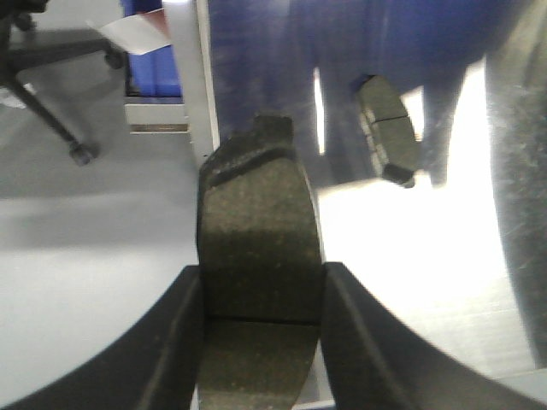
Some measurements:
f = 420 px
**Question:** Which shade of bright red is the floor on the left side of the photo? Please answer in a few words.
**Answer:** The floor is grey, not red.

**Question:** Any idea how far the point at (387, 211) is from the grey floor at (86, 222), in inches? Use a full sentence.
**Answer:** The distance of the point at (387, 211) from the grey floor at (86, 222) is about 41.7 inches.

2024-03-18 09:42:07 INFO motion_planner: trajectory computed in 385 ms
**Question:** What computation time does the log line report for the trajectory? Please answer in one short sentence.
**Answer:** The reported computation time is 385 ms.

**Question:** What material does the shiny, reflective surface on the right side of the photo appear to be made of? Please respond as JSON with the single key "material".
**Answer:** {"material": "metal"}

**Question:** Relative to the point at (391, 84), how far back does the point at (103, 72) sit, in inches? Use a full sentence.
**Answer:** The front-to-back separation from the point at (391, 84) back to the point at (103, 72) is 42.6 inches.

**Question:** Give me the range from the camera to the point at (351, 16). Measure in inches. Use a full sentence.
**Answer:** The range from the camera to the point at (351, 16) is 16.7 inches.

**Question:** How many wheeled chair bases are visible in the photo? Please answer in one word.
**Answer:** One

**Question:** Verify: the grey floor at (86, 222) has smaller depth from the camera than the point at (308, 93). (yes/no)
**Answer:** No

